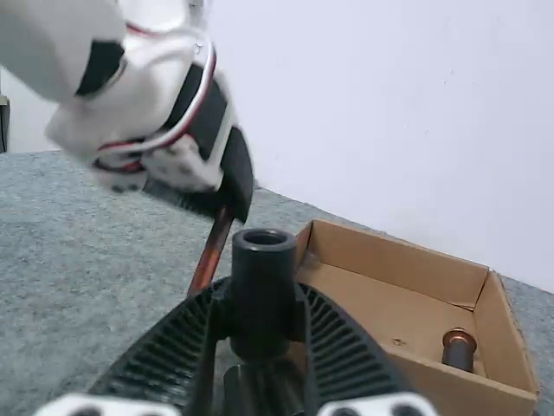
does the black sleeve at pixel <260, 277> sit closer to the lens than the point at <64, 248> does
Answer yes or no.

yes

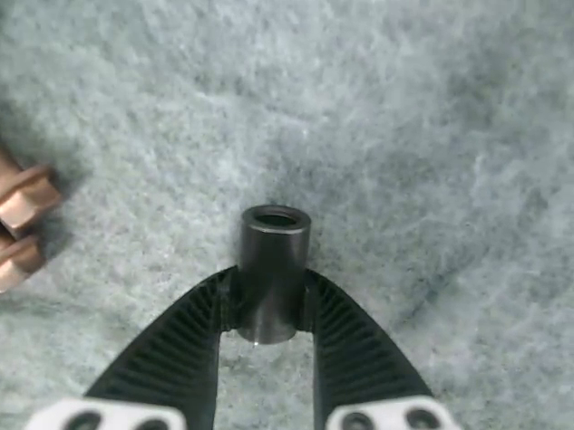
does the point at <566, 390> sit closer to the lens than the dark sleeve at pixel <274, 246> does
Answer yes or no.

no

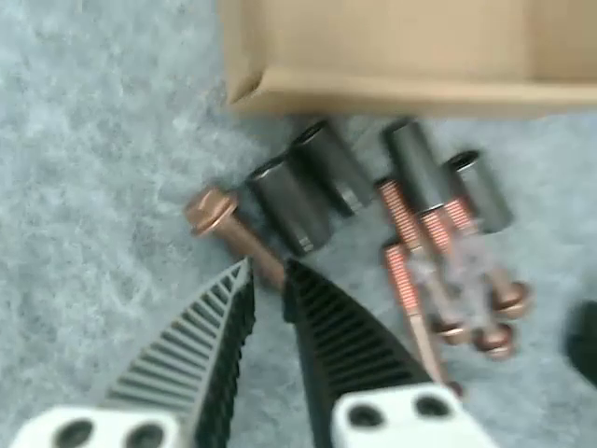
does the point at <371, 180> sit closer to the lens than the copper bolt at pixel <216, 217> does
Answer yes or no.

no

